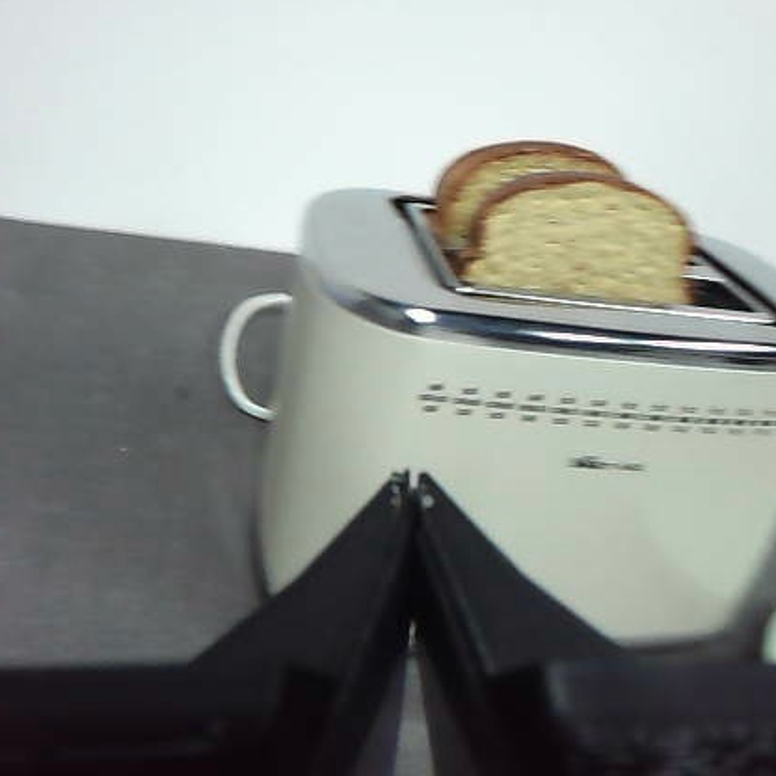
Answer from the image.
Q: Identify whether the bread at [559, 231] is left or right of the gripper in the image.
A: right
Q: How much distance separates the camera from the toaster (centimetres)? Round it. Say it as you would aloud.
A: thirty-four centimetres
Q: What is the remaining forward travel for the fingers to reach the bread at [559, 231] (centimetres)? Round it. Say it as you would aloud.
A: twenty-three centimetres
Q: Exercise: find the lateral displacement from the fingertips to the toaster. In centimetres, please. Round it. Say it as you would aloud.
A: right nine centimetres
